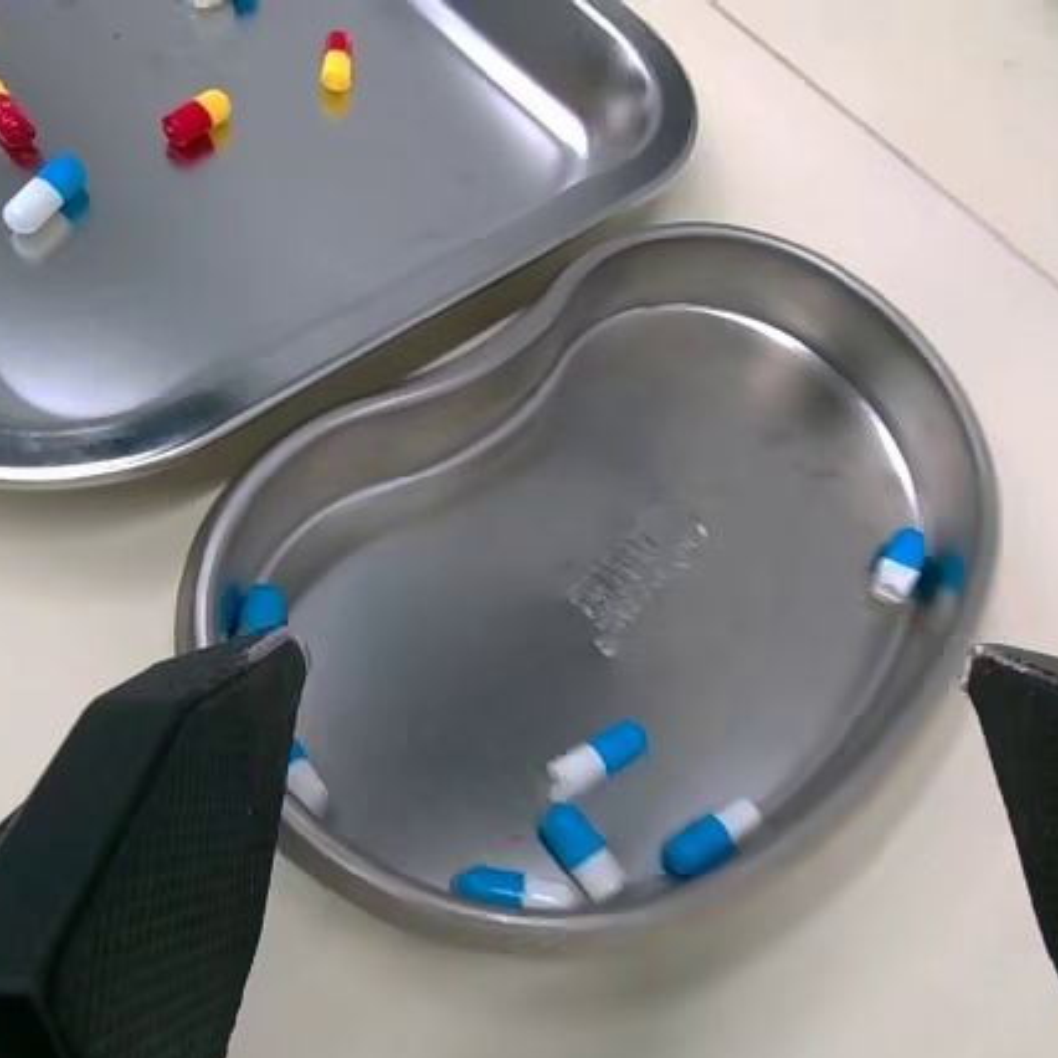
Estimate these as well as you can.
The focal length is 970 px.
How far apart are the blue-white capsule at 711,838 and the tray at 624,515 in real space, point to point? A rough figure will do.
Around 0.07 m.

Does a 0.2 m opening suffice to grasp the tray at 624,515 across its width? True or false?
True.

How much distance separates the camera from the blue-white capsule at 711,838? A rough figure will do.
Around 0.17 m.

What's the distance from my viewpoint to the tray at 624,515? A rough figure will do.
Around 0.21 m.

